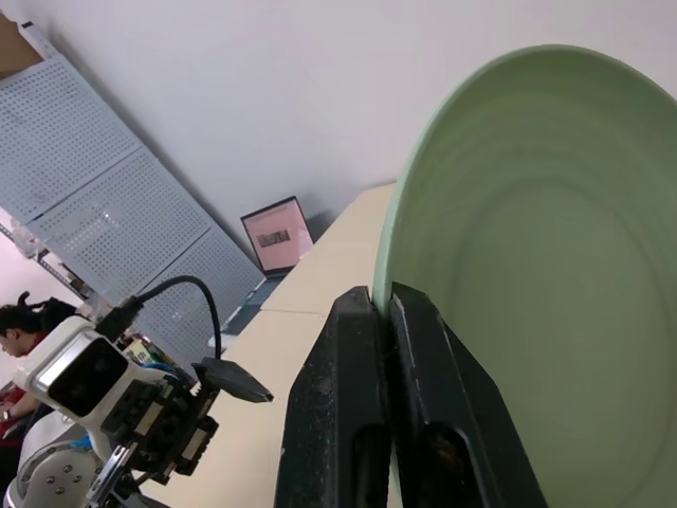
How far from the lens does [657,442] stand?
5.53 inches

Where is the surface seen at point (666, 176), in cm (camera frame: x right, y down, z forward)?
(12.7, -2.9, 15.7)

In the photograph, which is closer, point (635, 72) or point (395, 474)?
point (395, 474)

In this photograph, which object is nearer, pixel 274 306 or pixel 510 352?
pixel 510 352

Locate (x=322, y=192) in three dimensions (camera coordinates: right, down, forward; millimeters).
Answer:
(-27, -150, 1019)

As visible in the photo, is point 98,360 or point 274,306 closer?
point 98,360

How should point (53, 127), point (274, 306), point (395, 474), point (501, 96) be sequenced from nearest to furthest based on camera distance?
1. point (395, 474)
2. point (501, 96)
3. point (274, 306)
4. point (53, 127)

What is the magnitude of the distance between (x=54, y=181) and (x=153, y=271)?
0.357 m

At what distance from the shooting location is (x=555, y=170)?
0.481ft

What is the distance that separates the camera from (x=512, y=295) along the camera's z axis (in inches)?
5.33

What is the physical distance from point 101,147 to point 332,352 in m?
1.338

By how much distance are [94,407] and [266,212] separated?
0.896 meters

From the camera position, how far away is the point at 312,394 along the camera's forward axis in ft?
0.216

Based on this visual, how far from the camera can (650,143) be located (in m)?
0.152

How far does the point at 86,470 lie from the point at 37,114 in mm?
1140

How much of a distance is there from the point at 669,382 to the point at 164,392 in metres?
0.257

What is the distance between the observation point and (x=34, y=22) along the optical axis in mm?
1135

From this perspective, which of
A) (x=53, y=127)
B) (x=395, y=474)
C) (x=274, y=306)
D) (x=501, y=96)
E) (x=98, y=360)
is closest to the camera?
(x=395, y=474)

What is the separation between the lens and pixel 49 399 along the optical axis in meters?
0.224

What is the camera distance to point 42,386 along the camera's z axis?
22.1 centimetres

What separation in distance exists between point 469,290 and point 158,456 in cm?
22.2

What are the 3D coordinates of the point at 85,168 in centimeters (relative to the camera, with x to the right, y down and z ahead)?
(-69.6, -23.9, 116.1)

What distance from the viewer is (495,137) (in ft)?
0.424
